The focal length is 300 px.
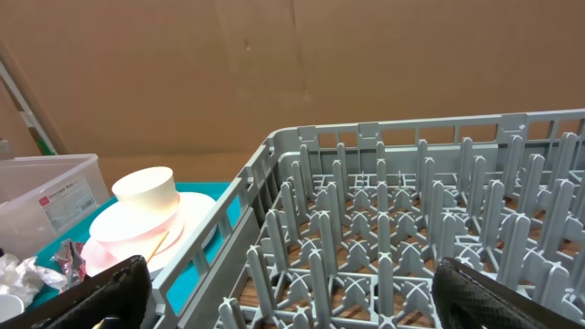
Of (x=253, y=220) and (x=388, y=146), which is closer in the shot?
(x=253, y=220)

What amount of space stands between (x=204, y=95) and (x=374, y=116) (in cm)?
36.8

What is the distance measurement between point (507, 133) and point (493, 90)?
149 mm

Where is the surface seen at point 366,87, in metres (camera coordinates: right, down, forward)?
(0.145, -0.143, 0.555)

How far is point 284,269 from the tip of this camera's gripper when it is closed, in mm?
234

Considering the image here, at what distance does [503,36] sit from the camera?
46.2 cm

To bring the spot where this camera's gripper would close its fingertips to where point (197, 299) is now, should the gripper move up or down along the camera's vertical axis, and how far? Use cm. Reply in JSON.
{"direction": "down", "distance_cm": 8.1}

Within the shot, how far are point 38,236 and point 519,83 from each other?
0.787 meters

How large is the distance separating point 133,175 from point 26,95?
69.1 cm

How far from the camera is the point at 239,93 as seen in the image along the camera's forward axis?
24.91 inches

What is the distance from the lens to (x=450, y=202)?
387 millimetres

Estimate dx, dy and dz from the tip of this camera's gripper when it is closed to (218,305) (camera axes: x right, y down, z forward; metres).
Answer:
(-0.066, 0.099, 0.182)

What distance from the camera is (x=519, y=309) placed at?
62 mm

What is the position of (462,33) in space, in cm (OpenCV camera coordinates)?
(27.9, -21.1, 47.6)

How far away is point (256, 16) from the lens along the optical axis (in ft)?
1.802

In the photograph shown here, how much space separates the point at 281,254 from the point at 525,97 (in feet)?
1.599

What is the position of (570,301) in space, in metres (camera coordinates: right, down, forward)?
(0.234, 0.115, 0.246)

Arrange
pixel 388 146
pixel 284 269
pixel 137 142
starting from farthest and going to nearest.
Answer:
pixel 137 142 → pixel 388 146 → pixel 284 269

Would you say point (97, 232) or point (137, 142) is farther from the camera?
point (137, 142)

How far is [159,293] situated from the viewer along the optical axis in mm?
209

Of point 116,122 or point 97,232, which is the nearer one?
point 97,232

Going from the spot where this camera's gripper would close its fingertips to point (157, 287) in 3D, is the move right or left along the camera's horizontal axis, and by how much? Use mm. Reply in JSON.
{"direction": "left", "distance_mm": 94}

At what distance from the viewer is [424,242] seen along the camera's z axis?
0.332m

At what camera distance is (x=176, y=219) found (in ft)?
1.312

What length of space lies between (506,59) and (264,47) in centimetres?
41.6

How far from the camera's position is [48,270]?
0.362 m

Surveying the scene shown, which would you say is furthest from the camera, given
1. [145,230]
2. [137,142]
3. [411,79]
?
[137,142]
